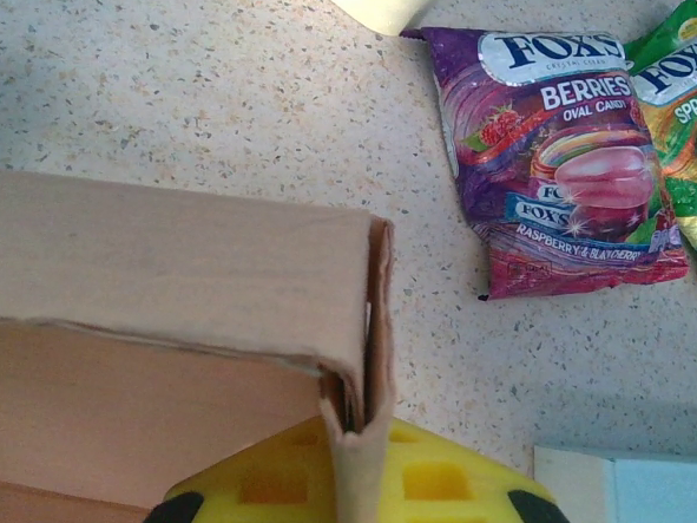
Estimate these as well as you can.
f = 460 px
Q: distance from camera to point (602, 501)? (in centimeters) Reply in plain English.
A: Along the camera's viewing axis, point (602, 501) is 18.1 cm out.
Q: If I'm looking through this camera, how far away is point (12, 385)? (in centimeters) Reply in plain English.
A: From the lens, point (12, 385) is about 13.5 cm away.
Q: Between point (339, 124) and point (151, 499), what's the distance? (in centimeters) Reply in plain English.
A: The 3D distance between point (339, 124) and point (151, 499) comes to 17.2 cm.
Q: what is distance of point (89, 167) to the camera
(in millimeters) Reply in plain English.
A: Along the camera's viewing axis, point (89, 167) is 178 mm out.
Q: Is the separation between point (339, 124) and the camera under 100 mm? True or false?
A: False.
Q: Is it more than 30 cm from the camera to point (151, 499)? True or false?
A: False.
